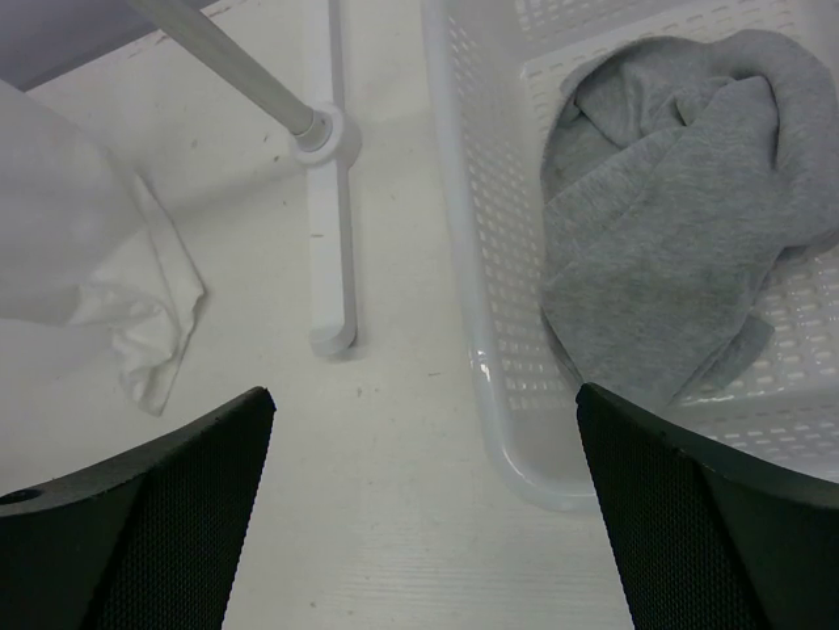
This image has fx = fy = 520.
The laundry basket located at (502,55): still ahead of the fingertips after they advance 10 centimeters in the direction they face? (Y/N)
Y.
